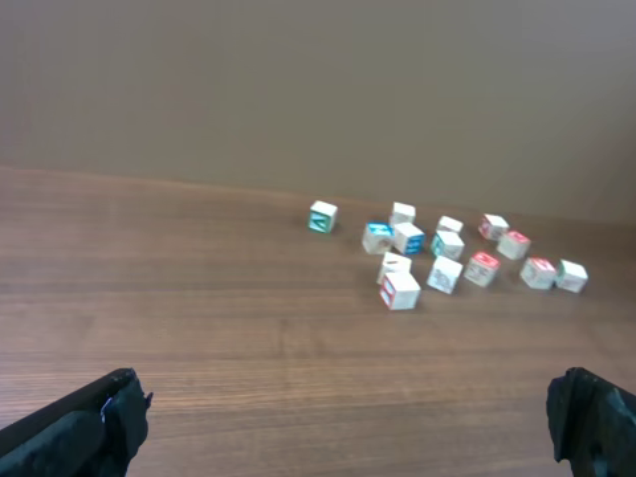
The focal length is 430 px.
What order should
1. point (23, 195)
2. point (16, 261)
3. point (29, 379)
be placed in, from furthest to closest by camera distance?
point (23, 195), point (16, 261), point (29, 379)

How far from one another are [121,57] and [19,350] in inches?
13.96

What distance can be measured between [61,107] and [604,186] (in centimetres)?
87.3

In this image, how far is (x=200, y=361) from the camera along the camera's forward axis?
0.36 m

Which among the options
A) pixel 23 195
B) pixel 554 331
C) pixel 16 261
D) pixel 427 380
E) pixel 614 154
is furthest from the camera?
pixel 614 154

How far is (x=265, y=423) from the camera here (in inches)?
12.80

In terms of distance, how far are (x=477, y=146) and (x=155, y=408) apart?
1.895 feet

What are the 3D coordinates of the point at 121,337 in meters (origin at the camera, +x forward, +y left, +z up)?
(0.373, 0.164, -0.083)

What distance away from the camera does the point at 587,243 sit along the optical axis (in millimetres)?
708

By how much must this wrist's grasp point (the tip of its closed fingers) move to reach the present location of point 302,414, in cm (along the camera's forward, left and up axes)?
(24.2, 1.8, -10.3)

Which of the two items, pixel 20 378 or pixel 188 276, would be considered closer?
pixel 20 378

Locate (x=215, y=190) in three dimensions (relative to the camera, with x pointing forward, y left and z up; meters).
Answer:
(0.626, 0.145, 0.069)

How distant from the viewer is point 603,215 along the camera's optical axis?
79.5cm

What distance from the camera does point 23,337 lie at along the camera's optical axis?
35.8 centimetres

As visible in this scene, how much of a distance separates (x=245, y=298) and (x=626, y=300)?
0.53 meters

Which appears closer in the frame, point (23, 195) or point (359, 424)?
point (359, 424)

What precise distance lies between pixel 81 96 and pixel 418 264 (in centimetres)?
46.8

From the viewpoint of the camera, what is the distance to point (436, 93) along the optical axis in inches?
23.99

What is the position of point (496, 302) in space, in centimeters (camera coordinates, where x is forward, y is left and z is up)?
(50.9, -21.8, -7.9)

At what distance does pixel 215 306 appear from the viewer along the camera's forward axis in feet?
1.39

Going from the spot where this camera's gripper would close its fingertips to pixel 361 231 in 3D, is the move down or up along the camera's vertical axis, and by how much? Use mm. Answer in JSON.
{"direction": "up", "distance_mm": 44}

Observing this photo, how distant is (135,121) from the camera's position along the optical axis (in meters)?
0.57

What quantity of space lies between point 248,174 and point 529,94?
44.2 cm

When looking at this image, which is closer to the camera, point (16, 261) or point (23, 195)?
point (16, 261)

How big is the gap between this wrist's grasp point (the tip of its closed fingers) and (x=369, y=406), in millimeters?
281

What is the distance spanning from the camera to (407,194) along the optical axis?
700mm

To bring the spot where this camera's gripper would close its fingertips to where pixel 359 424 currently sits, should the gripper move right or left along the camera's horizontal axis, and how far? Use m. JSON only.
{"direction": "right", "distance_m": 0.026}
